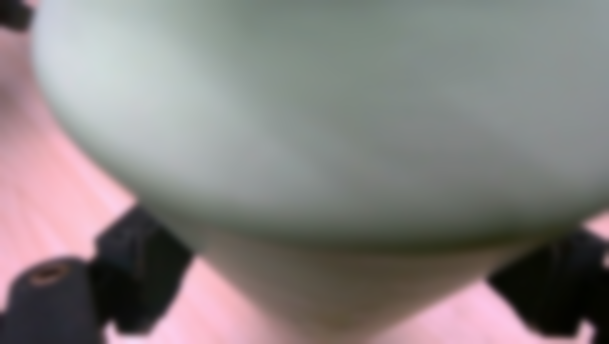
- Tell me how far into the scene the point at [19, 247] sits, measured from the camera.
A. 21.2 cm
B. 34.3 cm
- A
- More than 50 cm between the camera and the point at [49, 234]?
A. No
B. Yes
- A
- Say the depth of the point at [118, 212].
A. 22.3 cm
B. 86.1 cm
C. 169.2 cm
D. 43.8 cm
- A
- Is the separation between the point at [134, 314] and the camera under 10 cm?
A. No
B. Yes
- B
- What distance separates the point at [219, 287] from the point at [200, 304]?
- 1.4 cm
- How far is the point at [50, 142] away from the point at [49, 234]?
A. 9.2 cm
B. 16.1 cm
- A
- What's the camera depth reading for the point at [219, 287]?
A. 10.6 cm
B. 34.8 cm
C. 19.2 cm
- C
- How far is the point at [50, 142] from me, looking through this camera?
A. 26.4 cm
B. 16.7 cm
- A
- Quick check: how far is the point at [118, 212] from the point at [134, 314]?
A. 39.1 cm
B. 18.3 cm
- B
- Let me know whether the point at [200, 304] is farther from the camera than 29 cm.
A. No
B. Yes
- A
